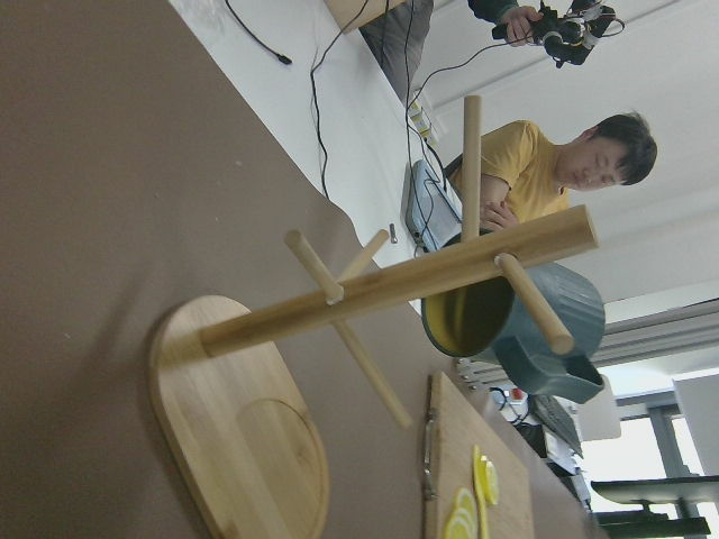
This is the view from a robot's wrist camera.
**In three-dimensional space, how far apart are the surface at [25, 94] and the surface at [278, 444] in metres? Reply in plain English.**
approx 0.289 m

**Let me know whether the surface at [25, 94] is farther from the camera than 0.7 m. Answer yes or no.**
No.

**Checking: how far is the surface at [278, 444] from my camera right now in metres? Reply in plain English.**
Around 0.400 m.

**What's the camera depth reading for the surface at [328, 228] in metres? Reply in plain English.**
The depth is 0.646 m.

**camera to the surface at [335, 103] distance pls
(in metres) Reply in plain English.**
I'd estimate 0.910 m.

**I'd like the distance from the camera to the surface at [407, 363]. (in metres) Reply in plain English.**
0.676 m or so.

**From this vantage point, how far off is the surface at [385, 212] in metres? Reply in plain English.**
That's 0.990 m.

